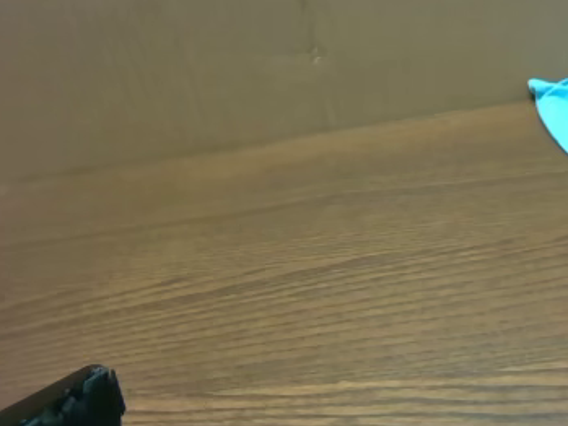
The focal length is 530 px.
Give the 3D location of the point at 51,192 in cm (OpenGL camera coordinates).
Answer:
(-28.2, 2.6, -69.9)

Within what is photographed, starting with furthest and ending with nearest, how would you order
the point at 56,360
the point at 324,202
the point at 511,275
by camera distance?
the point at 324,202, the point at 56,360, the point at 511,275

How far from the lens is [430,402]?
0.933ft

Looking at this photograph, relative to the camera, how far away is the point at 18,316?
0.48 metres

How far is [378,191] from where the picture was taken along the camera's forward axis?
489mm

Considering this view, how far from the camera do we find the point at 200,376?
1.165ft

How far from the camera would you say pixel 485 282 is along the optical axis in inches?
13.65

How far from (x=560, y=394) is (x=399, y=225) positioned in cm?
19.8

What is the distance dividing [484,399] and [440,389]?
0.03 meters

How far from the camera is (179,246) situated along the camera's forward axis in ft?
1.64

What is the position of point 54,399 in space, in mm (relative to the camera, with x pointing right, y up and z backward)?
(-33, -27, -83)

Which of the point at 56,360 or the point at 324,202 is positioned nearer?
the point at 56,360

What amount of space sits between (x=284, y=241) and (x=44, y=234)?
285mm

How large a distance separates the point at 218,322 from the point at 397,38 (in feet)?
1.19

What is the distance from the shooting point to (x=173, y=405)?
1.118ft

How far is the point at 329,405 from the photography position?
1.000 ft

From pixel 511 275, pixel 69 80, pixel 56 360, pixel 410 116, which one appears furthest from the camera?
pixel 69 80

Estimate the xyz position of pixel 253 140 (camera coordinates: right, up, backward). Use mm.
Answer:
(-35, 90, -666)

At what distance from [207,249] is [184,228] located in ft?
0.18

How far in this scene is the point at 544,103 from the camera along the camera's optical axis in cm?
52.5

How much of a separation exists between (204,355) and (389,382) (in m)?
0.13

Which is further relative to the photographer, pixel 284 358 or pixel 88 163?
pixel 88 163

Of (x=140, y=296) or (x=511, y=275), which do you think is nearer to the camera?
(x=511, y=275)
